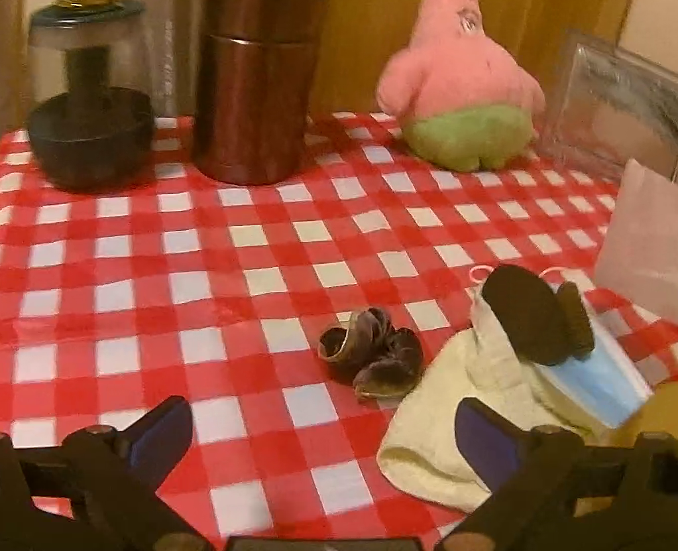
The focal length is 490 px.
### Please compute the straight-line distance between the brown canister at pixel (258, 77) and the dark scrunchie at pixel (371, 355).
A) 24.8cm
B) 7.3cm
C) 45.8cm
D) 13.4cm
A)

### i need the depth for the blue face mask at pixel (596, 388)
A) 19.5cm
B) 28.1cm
B)

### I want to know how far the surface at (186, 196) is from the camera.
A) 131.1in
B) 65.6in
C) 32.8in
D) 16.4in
D)

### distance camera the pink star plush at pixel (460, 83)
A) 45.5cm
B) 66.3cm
A)

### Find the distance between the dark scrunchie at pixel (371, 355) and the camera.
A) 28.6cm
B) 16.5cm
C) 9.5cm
A)

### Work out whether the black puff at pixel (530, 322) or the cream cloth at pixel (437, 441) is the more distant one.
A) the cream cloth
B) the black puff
B)

